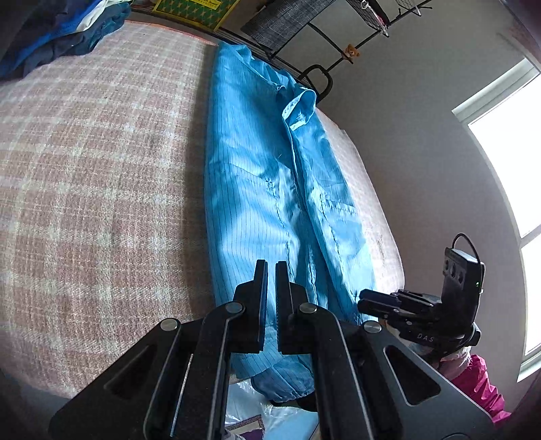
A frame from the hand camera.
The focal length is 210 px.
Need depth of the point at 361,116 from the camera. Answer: approximately 127.7cm
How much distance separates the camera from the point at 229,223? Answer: approximately 18.6cm
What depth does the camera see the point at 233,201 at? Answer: approximately 19.7cm
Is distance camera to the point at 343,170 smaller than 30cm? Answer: no
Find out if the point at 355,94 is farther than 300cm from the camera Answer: no
